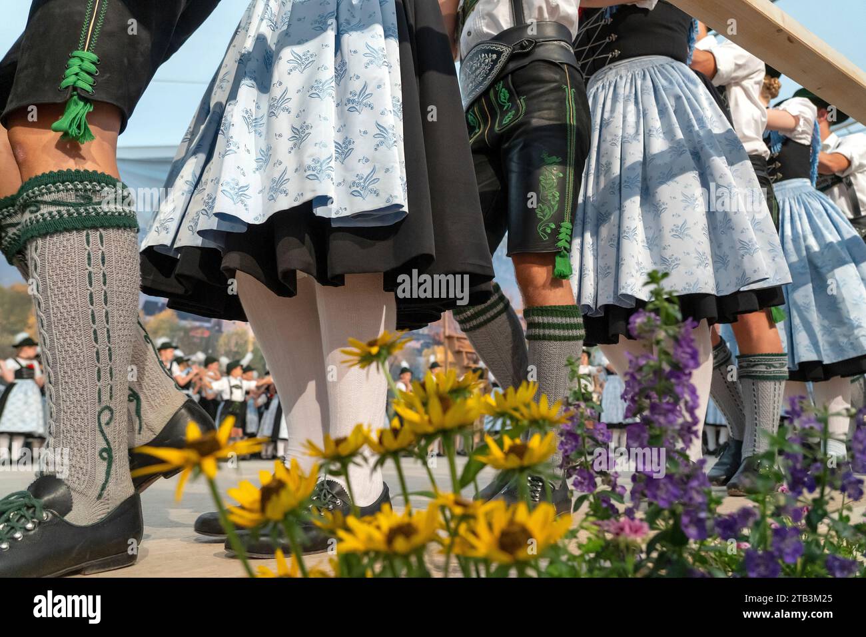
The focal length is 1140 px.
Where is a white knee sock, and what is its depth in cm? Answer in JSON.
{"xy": [356, 383], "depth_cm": 148.0}
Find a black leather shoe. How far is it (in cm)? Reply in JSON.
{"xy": [310, 531], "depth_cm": 139.7}
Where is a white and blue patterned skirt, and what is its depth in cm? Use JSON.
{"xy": [667, 204], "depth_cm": 207.6}
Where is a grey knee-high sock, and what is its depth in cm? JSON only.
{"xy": [85, 327], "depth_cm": 136.1}
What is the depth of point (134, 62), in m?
1.445
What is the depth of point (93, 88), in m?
1.396
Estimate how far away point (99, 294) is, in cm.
137.7
